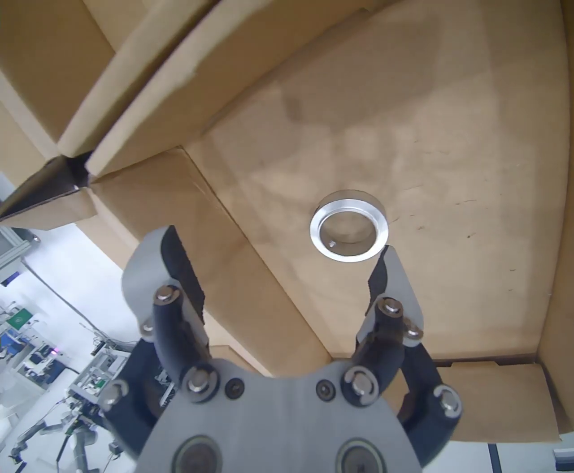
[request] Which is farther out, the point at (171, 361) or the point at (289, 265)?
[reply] point at (289, 265)
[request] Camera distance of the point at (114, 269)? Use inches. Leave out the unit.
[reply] 72.0
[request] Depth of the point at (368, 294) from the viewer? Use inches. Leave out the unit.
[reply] 7.3
